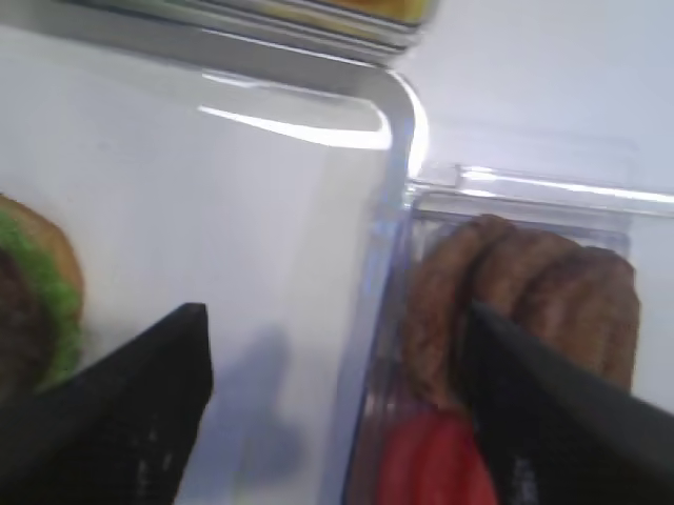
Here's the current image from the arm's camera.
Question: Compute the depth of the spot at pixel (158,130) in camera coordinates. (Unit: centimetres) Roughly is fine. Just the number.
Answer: 25

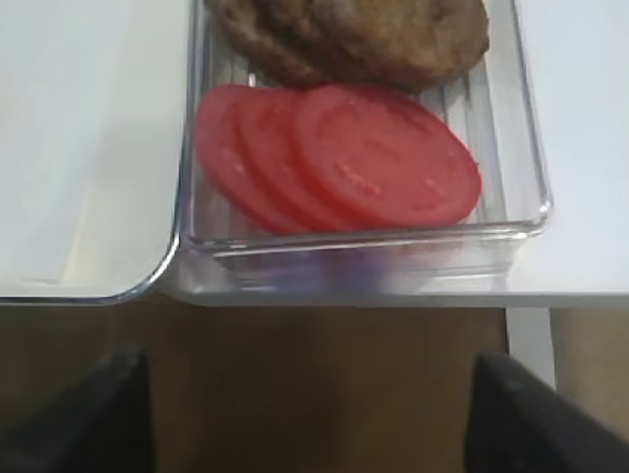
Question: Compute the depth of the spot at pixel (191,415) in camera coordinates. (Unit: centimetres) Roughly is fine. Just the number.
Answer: 118

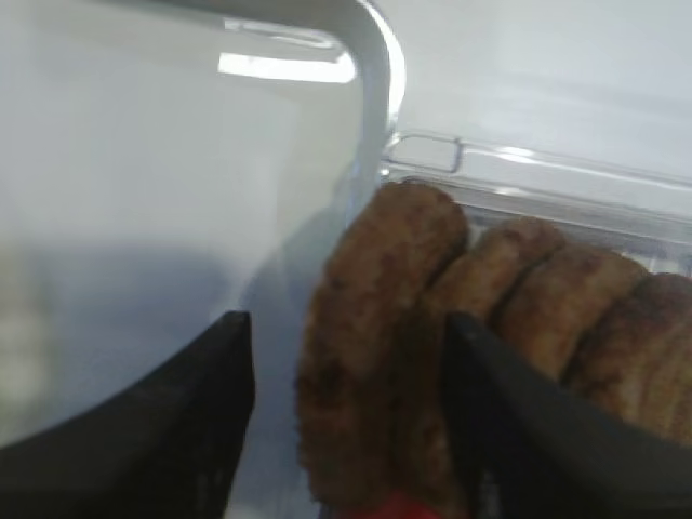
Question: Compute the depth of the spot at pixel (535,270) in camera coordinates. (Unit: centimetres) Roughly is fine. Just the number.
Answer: 14

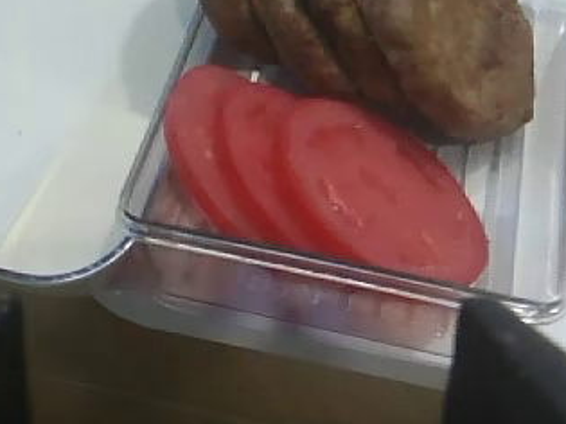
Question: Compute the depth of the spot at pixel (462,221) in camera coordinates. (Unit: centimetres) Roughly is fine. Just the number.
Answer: 29

